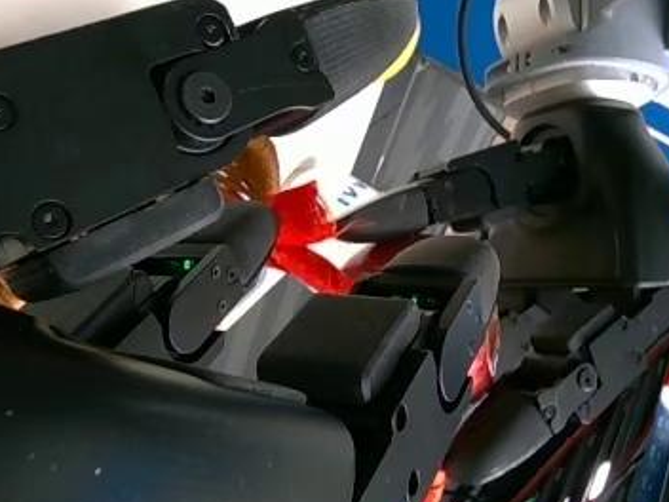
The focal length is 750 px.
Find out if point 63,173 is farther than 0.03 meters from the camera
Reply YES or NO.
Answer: YES
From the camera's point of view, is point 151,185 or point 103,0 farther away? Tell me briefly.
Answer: Between point 103,0 and point 151,185, the more distant from the lens is point 103,0.
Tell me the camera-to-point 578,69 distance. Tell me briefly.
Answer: The z-distance from the camera to point 578,69 is 0.287 meters.
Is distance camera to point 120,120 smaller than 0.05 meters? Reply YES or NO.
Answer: NO
